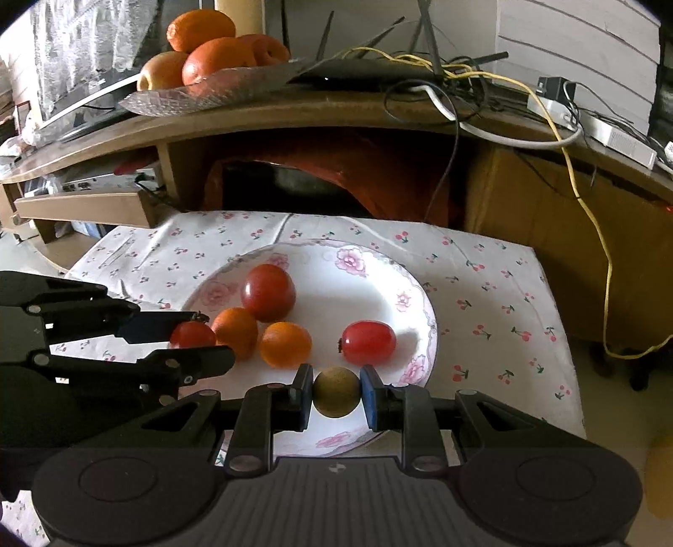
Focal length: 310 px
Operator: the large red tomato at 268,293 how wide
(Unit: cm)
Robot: A gripper closing on the large red tomato at 268,293 needs an opening of about 3.8 centimeters.
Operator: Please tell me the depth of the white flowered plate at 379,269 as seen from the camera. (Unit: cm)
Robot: The white flowered plate at 379,269 is at a depth of 24.3 centimeters.
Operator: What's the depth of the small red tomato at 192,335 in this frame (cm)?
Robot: In this image, the depth of the small red tomato at 192,335 is roughly 16.2 centimeters.
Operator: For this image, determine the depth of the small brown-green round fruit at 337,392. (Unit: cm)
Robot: The small brown-green round fruit at 337,392 has a depth from the camera of 12.6 centimeters.
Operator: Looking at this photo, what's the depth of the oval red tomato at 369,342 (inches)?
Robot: From where the picture was taken, the oval red tomato at 369,342 is about 7.6 inches away.
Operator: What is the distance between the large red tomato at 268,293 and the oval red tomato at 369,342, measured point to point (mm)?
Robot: The vector from the large red tomato at 268,293 to the oval red tomato at 369,342 has a length of 78 millimeters.
